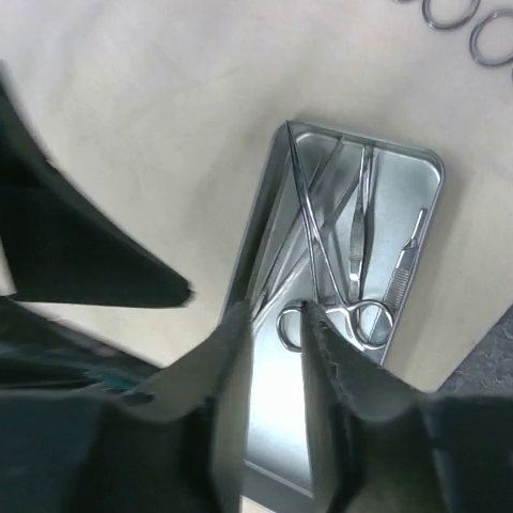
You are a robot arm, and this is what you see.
<question>Tell me the sideways offset of the tray at <407, 173> relative to the end effector.
a) right: 68 millimeters
b) left: 68 millimeters</question>
<answer>a) right: 68 millimeters</answer>
<question>How far must the end effector move forward until its tips are level with the tray at <407, 173>?
a) 106 millimeters
b) 60 millimeters</question>
<answer>a) 106 millimeters</answer>
